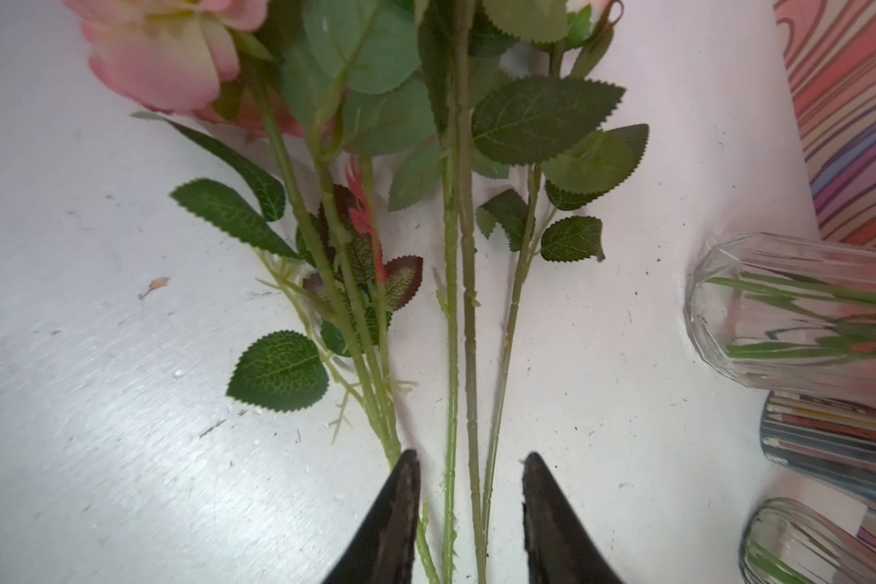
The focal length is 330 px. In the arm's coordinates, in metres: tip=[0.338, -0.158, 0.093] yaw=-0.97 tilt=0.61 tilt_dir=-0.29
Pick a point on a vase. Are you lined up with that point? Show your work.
Vase: at (818, 318)
Going straight down, the gripper lands at: (390, 375)
Offset right in the picture ≈ 0.247 m
Offset up in the picture ≈ 0.017 m
Picture right, in the arm's axes = (cos(yaw), sin(yaw)) = (cos(-0.97), sin(-0.97)) = (0.565, -0.825)
Picture up, in the arm's axes = (-sin(yaw), cos(yaw)) = (0.825, 0.565)
Move = offset right · picture right + offset up · picture up = 0.247 · (0.565, -0.825) + 0.017 · (0.825, 0.565) = (0.154, -0.194) m
Target = tip + move = (0.338, -0.158) + (0.154, -0.194) = (0.492, -0.352) m
Distance to move = √(0.154² + (-0.194)²) = 0.248 m
Lined up (within 0.02 m)? 0.248 ≥ 0.02, so no
